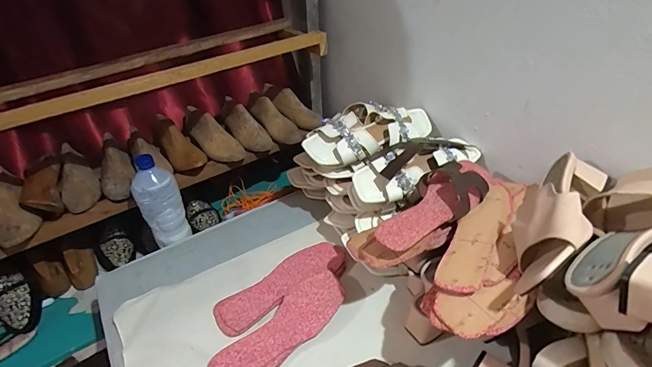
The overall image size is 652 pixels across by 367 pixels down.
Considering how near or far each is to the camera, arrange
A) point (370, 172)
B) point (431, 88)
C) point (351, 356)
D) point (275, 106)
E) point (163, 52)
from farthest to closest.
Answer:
point (275, 106), point (163, 52), point (431, 88), point (370, 172), point (351, 356)

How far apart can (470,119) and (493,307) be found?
0.393 meters

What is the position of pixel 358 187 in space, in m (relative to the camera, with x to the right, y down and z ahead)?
(0.054, 0.007, 0.629)

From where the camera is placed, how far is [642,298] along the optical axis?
1.033ft

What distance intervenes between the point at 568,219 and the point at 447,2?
46.0cm

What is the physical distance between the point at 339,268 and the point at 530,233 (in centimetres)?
35.9

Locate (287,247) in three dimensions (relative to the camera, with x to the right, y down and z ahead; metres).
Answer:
(-0.077, 0.130, 0.749)

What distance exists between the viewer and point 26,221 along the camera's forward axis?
760 millimetres

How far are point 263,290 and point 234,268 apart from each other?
0.093 meters

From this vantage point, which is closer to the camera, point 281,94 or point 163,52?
point 163,52

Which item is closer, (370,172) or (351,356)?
(351,356)

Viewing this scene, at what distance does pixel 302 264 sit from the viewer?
704mm

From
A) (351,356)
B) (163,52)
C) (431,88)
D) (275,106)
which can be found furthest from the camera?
(275,106)

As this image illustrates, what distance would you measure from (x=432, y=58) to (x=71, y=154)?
88.2 cm

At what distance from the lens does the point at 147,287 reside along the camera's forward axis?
691mm

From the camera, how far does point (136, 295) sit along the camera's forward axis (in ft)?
2.222

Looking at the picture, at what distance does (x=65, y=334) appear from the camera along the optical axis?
0.792 metres

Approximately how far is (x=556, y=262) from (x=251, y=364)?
429 mm

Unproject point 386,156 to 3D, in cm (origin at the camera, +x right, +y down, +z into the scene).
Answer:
(10.8, -4.9, 65.9)

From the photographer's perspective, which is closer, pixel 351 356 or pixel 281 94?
pixel 351 356

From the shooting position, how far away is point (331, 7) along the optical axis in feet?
3.152

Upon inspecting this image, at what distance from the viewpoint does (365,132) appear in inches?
28.16

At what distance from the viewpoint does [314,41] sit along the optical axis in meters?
0.896
